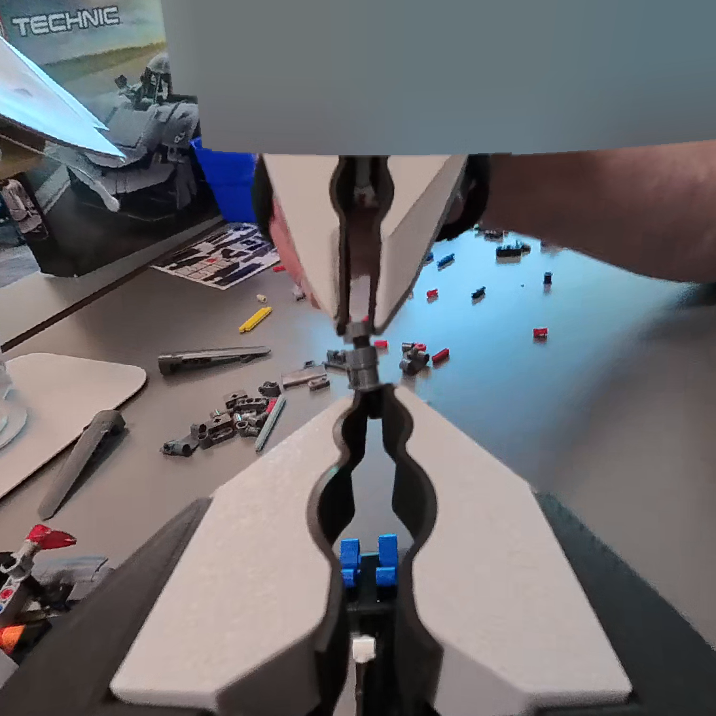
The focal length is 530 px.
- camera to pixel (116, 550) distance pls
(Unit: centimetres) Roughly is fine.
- 27 centimetres.
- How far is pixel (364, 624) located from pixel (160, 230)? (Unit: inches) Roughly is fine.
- 26 inches.
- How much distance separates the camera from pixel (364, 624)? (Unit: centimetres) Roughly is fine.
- 20 centimetres.
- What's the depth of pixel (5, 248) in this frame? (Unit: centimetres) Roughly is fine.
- 390 centimetres.
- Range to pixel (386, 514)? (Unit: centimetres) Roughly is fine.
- 26 centimetres.
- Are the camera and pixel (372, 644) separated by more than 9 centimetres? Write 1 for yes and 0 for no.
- 1
